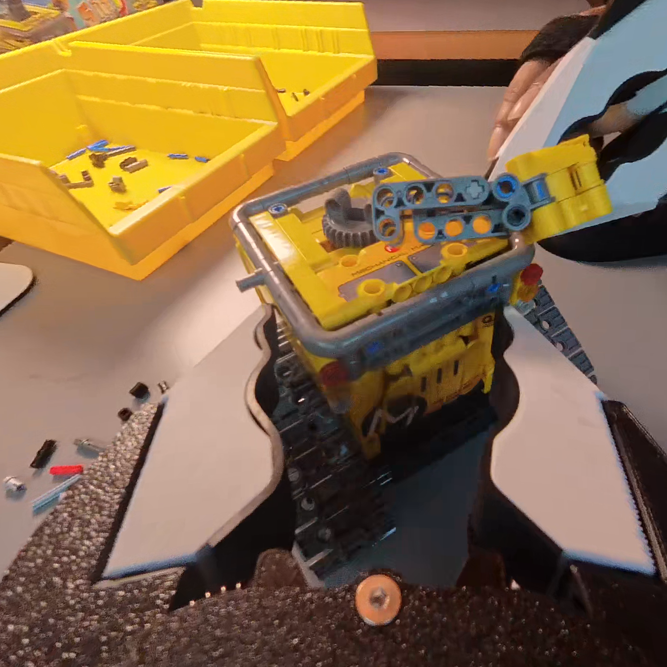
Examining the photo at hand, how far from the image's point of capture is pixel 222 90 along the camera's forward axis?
412 mm

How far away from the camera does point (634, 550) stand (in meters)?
0.05

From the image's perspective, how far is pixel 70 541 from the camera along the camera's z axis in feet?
0.22

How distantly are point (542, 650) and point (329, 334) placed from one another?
0.255 ft

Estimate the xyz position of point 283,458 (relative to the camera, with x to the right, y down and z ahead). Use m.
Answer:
(-0.009, 0.024, 0.078)

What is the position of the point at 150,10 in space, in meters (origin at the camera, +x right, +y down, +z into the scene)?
(-0.226, -0.416, 0.574)

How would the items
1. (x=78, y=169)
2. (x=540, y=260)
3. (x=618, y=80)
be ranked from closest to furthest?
(x=618, y=80) < (x=540, y=260) < (x=78, y=169)

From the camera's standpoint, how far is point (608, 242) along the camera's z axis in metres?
0.27

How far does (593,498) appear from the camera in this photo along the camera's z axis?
0.06 metres

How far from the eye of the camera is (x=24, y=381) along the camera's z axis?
0.29m

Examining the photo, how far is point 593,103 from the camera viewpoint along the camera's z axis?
0.14 m

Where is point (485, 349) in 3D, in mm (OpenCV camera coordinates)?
(59, 6, 144)

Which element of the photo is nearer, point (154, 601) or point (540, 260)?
point (154, 601)

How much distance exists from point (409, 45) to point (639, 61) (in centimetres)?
50.1

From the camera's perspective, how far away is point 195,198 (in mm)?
347

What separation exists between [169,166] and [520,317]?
47.4 centimetres

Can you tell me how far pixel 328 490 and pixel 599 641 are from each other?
108 mm

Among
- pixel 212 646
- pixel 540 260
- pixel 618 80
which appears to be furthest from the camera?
pixel 540 260

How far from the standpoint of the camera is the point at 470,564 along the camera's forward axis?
16.7cm

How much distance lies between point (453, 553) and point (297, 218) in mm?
158

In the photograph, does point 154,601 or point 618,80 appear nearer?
point 154,601

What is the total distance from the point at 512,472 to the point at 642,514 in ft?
0.07
